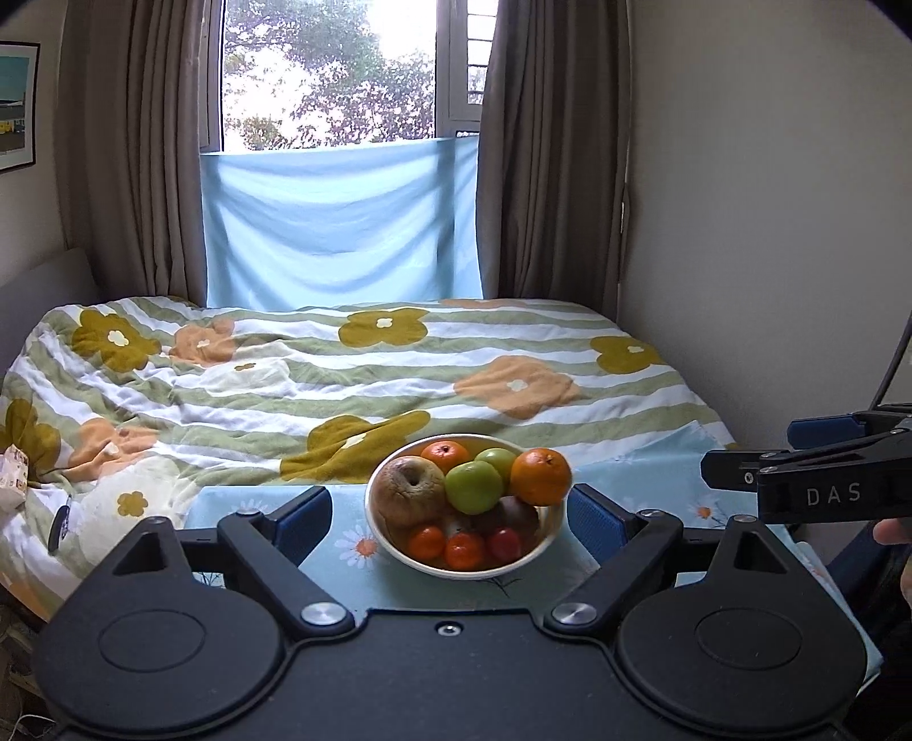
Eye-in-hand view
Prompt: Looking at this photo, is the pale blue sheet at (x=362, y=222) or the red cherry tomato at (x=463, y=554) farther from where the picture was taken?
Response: pale blue sheet

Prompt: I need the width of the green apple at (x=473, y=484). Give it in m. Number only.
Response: 0.053

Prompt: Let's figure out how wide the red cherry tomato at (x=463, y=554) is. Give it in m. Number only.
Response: 0.036

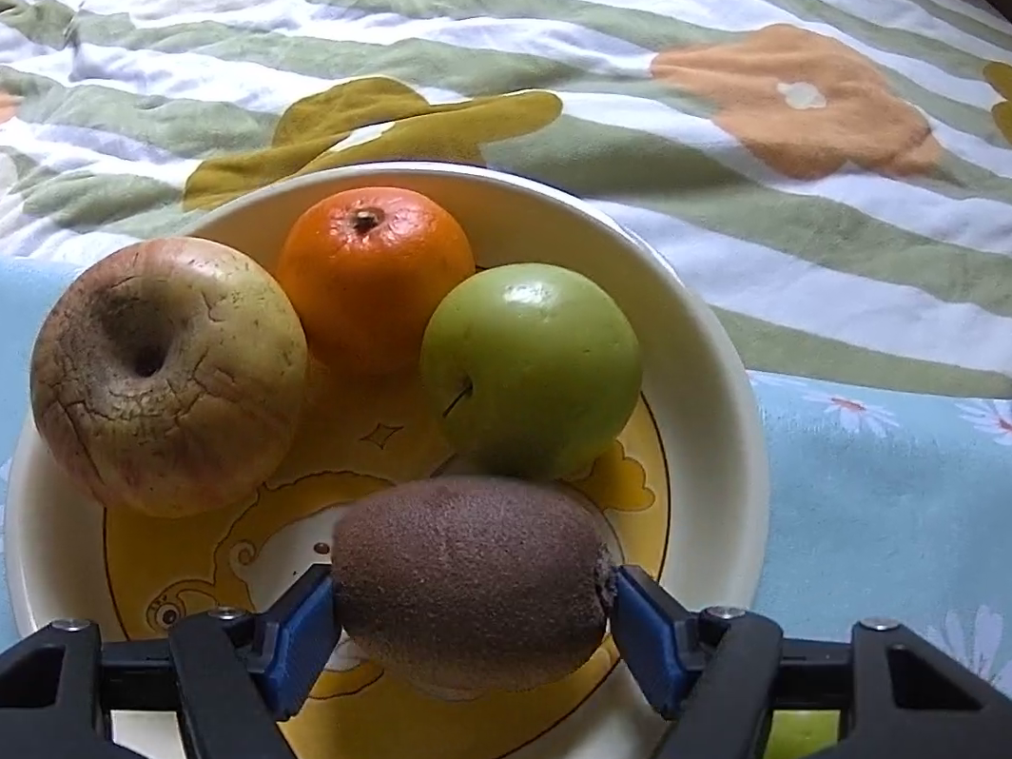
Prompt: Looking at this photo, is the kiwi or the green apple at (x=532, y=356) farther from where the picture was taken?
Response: green apple

